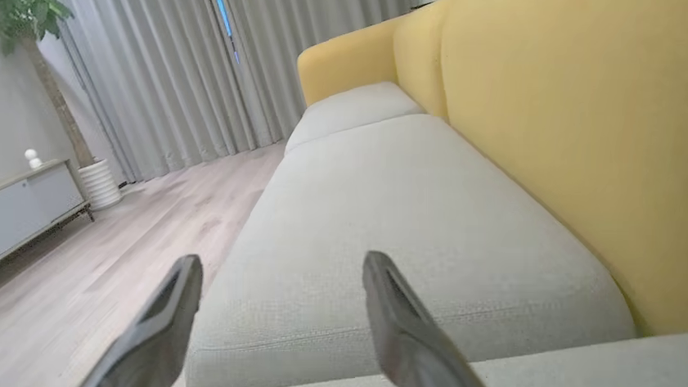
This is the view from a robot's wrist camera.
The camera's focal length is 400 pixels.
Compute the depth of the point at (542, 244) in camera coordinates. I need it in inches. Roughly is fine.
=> About 21 inches
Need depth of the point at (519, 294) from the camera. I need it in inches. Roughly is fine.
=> About 18 inches
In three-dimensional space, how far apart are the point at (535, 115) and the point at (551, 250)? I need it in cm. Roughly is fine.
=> About 27 centimeters
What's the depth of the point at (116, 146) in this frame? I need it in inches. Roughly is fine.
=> About 142 inches
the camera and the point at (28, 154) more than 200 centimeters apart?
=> Yes
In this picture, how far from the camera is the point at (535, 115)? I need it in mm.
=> About 701 millimeters
